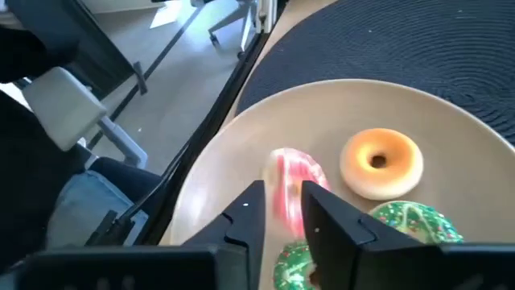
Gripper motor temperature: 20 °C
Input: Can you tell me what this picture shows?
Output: A dark gripper reaches over a beige plate holding several colourful donuts, with a round dark woven mat beside it and office chairs in the background.
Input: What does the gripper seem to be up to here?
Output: Picking up a donut from a plate.
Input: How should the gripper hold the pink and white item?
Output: Gently, by its sides.
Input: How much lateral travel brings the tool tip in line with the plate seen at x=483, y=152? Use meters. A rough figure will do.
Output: right: 0.11 m
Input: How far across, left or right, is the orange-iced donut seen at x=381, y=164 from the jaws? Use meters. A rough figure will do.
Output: right: 0.06 m
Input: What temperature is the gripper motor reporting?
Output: 20 °C
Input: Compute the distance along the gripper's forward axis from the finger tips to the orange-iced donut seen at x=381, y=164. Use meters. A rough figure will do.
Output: 0.05 m
